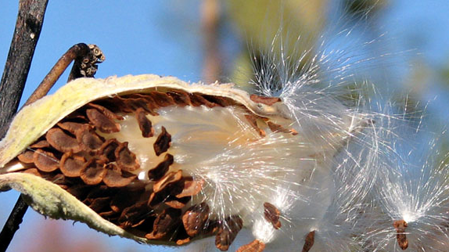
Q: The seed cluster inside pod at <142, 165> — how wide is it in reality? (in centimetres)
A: 3.6 cm
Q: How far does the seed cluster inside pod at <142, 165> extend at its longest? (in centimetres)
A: 6.2 cm
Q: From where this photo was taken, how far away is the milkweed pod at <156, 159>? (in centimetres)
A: 25.6 cm
